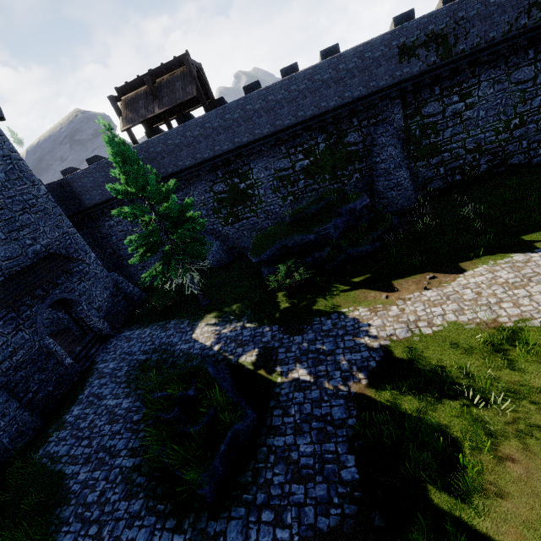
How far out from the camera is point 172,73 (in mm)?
18547

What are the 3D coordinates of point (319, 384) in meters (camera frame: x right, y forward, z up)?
(1.72, 9.41, -3.95)

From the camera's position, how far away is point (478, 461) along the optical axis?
242 inches

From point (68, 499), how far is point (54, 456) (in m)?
2.51

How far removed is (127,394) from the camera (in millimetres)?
12711

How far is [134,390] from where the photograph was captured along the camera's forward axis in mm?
12852

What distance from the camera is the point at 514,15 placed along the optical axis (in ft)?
47.4

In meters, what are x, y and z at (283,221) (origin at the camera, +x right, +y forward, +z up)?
(0.90, 18.61, 3.34)

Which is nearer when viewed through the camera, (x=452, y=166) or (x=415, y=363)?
(x=415, y=363)

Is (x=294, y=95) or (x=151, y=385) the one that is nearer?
(x=151, y=385)

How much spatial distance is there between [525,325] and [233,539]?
10343 millimetres

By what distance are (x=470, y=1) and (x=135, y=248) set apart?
21729 mm

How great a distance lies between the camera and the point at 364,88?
16.5 meters

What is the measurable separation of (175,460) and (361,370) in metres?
6.43

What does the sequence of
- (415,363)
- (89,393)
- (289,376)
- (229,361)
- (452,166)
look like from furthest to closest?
1. (452,166)
2. (89,393)
3. (229,361)
4. (289,376)
5. (415,363)

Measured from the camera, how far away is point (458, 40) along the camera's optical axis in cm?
1511

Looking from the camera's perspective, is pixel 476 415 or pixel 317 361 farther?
pixel 317 361

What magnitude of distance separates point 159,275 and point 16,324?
762 cm

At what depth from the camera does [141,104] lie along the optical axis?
18797mm

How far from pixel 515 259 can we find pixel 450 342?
5346 mm

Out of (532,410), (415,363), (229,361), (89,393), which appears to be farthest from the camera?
(89,393)

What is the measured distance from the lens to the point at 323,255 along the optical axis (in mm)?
15695

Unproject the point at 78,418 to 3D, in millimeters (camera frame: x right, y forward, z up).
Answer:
(-8765, 12328, -6723)
